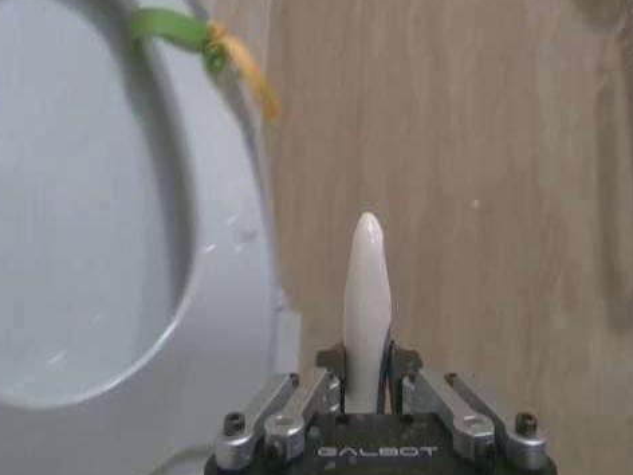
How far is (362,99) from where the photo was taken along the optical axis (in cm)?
81.0

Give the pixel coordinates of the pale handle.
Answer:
(368,303)

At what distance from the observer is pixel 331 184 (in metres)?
0.820

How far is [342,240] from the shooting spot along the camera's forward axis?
784mm

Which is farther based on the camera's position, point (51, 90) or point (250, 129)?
point (250, 129)

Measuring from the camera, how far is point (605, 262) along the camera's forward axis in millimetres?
510

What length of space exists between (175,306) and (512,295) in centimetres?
43.4

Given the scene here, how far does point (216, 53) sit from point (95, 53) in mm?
109

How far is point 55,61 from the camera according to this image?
1.271 ft

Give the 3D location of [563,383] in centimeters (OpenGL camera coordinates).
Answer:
(30.6, -13.5, -51.8)

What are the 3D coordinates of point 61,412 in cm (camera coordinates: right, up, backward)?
(-14.6, -7.5, -26.3)

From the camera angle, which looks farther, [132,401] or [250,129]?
[250,129]

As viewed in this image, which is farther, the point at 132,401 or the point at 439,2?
the point at 439,2

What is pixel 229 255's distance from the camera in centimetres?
38.7

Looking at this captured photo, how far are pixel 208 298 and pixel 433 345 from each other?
38.9 centimetres

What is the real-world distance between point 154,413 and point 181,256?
0.377ft

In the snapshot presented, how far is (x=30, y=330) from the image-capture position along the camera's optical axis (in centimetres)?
31.8

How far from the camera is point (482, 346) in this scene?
0.591 metres
